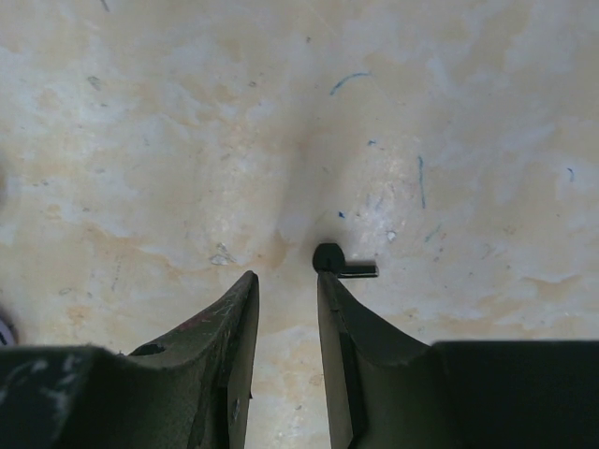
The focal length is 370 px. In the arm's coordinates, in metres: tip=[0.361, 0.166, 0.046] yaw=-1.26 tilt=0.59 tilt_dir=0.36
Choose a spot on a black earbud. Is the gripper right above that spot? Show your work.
Black earbud: pixel (329, 256)
Where the gripper would land: (292, 251)
Gap right in the image ≈ 0.018 m
Gap up in the image ≈ 0.000 m
Image right, in the arm's axes = (cos(yaw), sin(yaw)) = (cos(-1.26), sin(-1.26)) = (0.306, -0.952)
Image up, in the arm's axes = (-sin(yaw), cos(yaw)) = (0.952, 0.306)
Move = gap right × image right + gap up × image up = 0.018 × (0.306, -0.952) + 0.000 × (0.952, 0.306) = (0.006, -0.017) m
New position = tip + move = (0.361, 0.166) + (0.006, -0.017) = (0.367, 0.149) m
Distance to move = √(0.006² + (-0.017)²) = 0.018 m
Lined up (within 0.02 m)? 0.018 < 0.02, so yes
